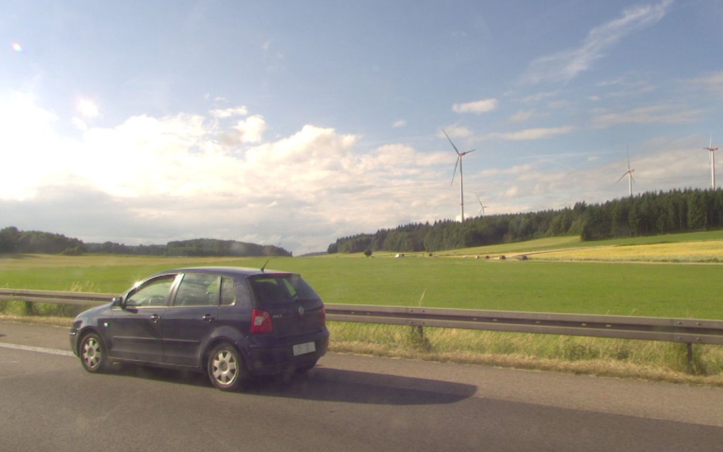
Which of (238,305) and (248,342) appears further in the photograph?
(238,305)

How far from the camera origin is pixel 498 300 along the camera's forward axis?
4195 centimetres

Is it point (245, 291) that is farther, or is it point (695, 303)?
point (695, 303)

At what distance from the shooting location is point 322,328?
750 centimetres

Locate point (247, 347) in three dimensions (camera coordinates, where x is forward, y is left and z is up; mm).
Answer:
(6558, 1304, -1344)

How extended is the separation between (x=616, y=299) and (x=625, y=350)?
3216 cm

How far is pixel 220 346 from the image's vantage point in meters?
6.99

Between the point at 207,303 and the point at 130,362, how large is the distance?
50.6 inches

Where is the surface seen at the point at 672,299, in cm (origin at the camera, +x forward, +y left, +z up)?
(3904, -2144, -489)

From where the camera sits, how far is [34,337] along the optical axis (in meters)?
11.8

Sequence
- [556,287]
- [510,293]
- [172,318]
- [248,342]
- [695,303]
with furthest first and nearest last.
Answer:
[556,287] > [510,293] > [695,303] > [172,318] > [248,342]

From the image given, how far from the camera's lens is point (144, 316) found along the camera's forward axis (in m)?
7.38

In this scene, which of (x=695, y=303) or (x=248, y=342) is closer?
(x=248, y=342)

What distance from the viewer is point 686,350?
24.6 ft

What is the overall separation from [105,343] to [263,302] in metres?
2.61

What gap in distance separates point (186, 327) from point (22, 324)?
9289mm

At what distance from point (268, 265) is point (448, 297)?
38.4 metres

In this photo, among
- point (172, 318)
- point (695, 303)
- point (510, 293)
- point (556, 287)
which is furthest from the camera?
point (556, 287)

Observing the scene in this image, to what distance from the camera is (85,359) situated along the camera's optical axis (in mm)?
7998

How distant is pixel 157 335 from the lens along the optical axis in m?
7.32

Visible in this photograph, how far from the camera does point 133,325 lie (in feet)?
24.7

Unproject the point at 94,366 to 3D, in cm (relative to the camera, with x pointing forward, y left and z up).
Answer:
(791, 369, -187)

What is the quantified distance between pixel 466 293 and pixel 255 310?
45.2 m
